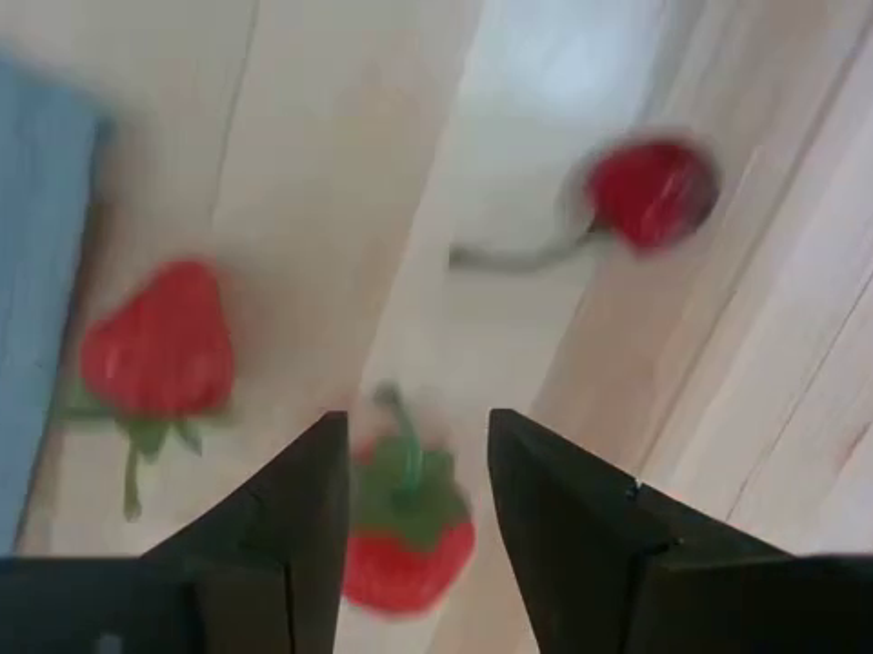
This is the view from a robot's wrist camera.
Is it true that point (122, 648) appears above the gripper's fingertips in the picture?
no
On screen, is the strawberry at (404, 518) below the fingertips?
yes
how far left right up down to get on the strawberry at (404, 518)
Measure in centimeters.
0.1 left, then 3.3 down
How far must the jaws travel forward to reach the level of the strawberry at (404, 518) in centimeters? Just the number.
1.6
